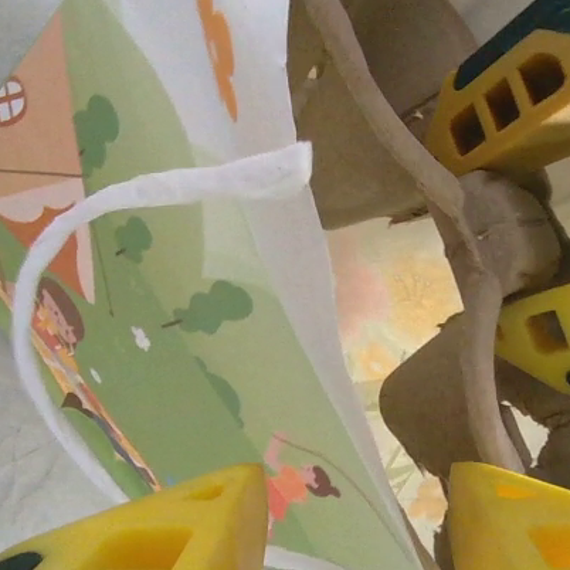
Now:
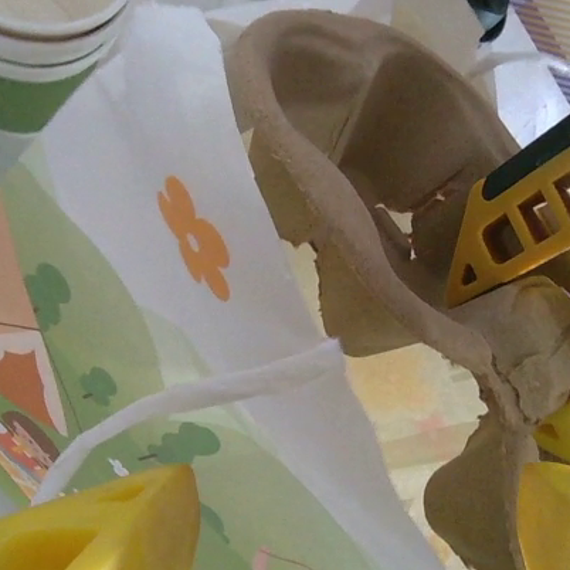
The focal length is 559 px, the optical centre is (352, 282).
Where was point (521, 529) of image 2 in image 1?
on the gripper
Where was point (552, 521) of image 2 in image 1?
on the gripper
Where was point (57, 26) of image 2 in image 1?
out of view
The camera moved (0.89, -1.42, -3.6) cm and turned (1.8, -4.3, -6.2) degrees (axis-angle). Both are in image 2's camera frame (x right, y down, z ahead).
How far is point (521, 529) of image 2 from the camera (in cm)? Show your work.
Match in image 1: it moves with the camera, so can't triangulate
Estimated depth ~ 9.1 cm
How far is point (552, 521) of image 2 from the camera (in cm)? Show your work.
Match in image 1: it moves with the camera, so can't triangulate
Estimated depth ~ 7.8 cm
